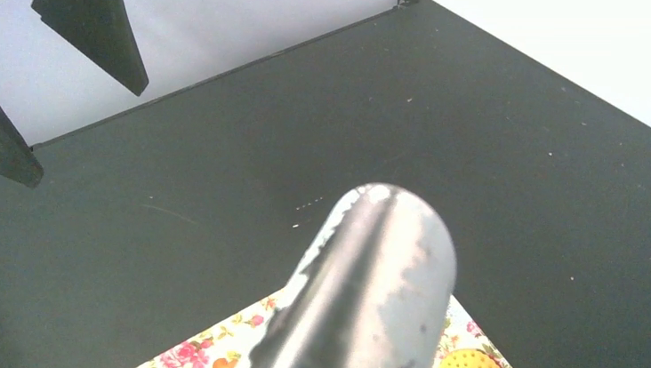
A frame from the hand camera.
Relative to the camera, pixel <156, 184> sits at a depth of 17 in.
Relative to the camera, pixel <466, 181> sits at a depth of 16 in.
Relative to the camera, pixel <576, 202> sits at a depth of 15 in.
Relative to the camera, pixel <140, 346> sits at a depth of 12 in.
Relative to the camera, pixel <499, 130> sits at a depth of 18 in.
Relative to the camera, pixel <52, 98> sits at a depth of 20 in.
